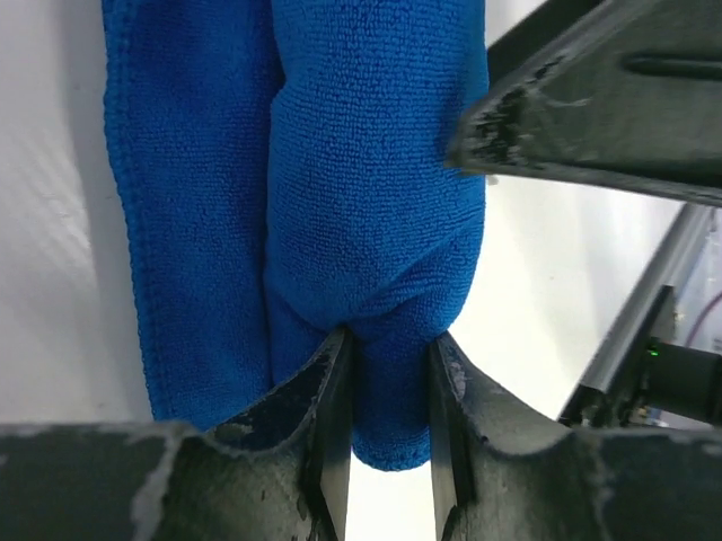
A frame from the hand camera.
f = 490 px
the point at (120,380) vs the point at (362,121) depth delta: 3.2 cm
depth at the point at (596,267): 35.1 cm
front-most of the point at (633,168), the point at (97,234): the point at (633,168)
